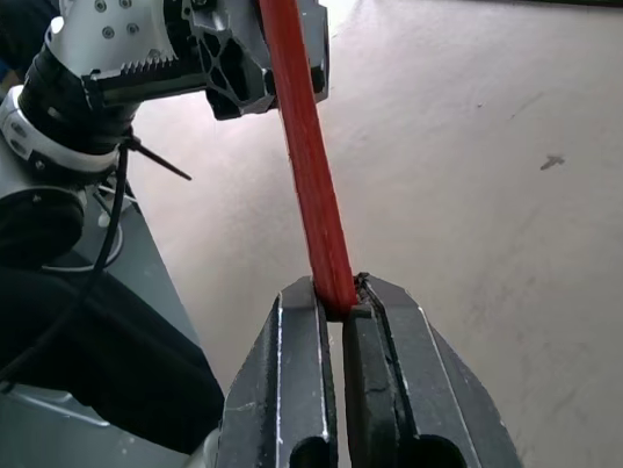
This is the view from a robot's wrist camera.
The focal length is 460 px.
**Question:** What depth would a depth sensor at the camera report for the handle located at (298, 144)? Round it.
**Answer:** 8 cm.

**Question:** Quick one: how much further out is the surface at (413, 221) than the surface at (376, 299)? Round it.
**Answer:** 15 cm.

**Question:** What is the distance between the camera and the surface at (432, 380)? Round it.
**Answer:** 6 cm.

**Question:** If you measured straight from the handle located at (298, 144) to the surface at (376, 299) with a ruler, what would you get? Round it.
**Answer:** 3 cm.

